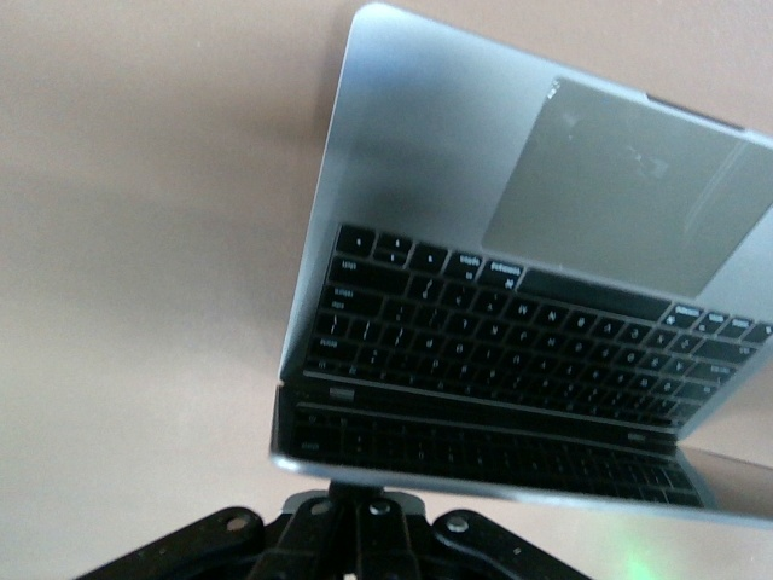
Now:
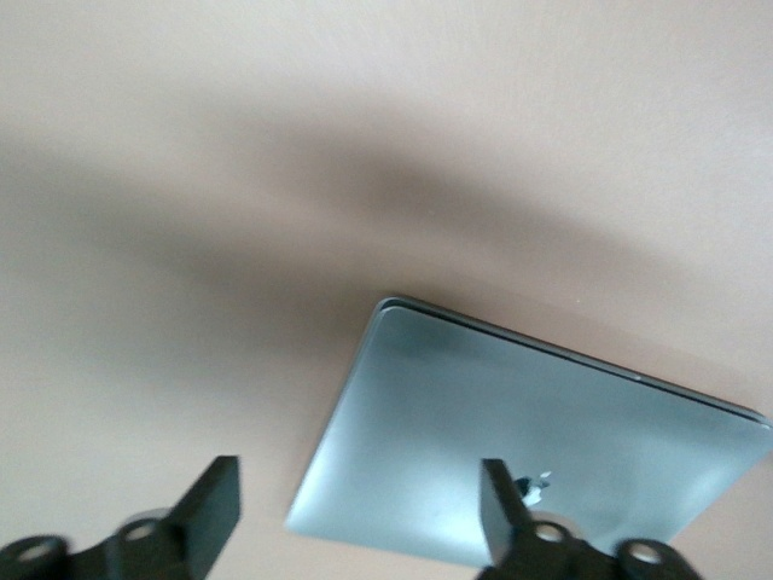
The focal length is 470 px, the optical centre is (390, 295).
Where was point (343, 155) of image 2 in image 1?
out of view
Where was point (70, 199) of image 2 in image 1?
out of view
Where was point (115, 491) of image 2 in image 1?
[64, 347]
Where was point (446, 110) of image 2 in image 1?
out of view
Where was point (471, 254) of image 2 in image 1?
out of view
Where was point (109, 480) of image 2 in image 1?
[52, 333]
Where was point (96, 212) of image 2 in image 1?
out of view
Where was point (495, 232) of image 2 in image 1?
out of view
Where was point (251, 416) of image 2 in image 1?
[205, 229]
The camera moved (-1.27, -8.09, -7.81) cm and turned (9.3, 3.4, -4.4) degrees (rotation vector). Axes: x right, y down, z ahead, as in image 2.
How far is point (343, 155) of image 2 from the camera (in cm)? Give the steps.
Same point in image 1: out of view, so can't triangulate
Depth by eye ≈ 23.0 cm
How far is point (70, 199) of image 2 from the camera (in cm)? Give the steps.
Same point in image 1: out of view, so can't triangulate
Depth by eye ≈ 23.1 cm
